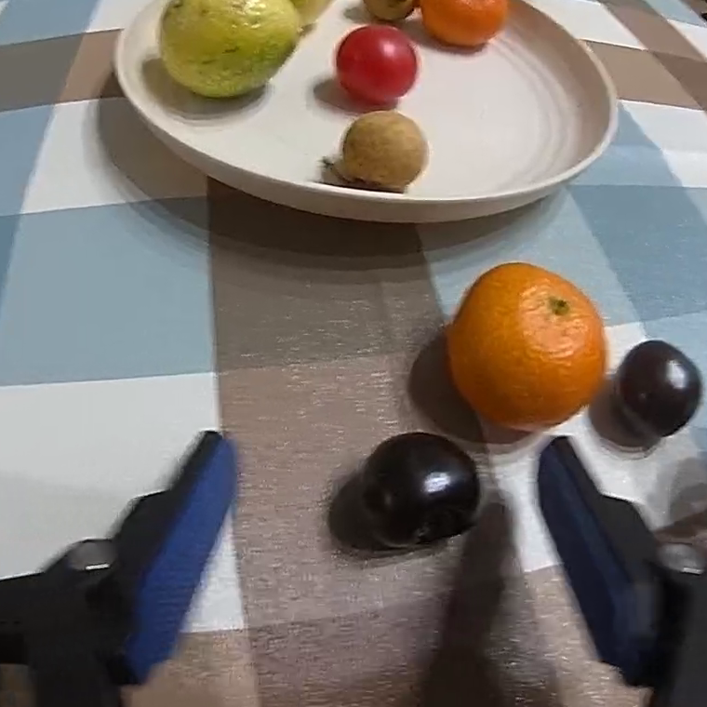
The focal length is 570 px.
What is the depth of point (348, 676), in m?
0.102
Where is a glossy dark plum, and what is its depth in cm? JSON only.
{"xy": [419, 484], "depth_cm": 11.0}
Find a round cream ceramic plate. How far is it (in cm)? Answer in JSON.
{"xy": [517, 114], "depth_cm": 22.8}
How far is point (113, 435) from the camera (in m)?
0.126
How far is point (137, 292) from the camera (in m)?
0.152
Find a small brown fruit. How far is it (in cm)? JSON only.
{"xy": [382, 144], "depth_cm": 16.9}
